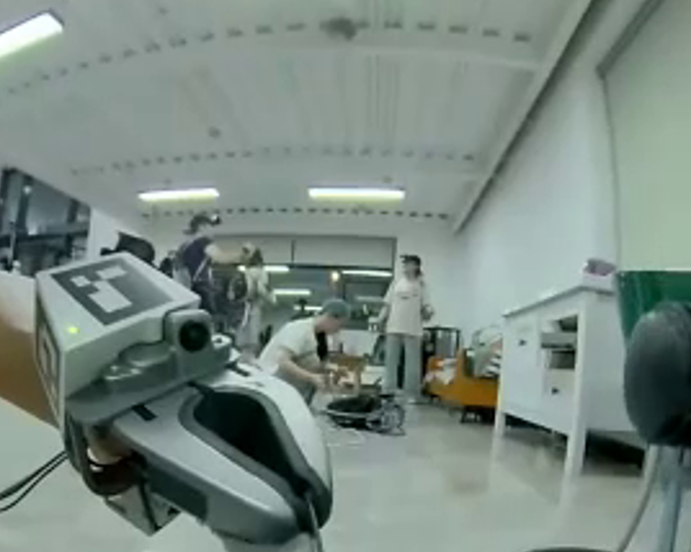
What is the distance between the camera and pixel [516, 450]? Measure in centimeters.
Approximately 173.0 cm.
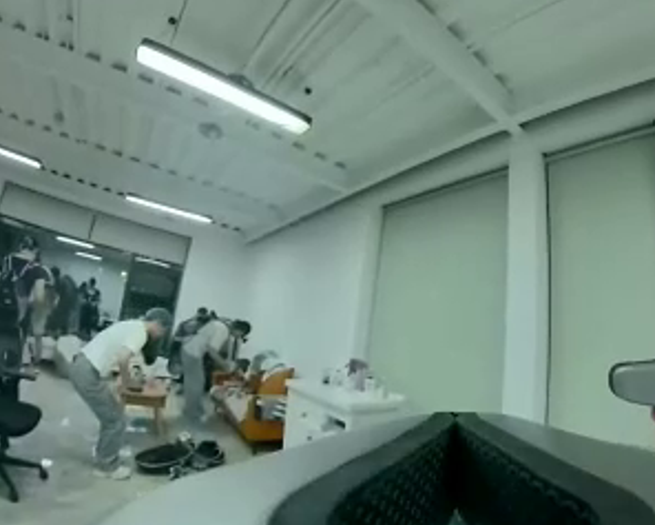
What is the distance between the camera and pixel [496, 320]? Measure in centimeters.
Approximately 202.4 cm.
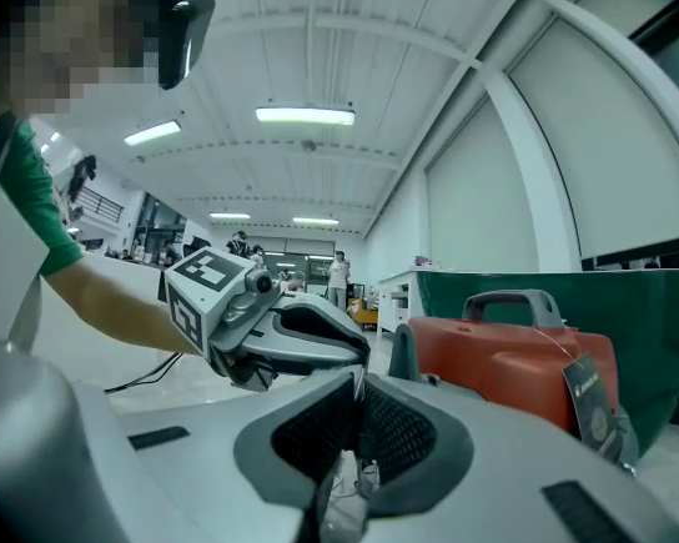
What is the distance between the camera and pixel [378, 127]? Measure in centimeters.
Approximately 234.0 cm.
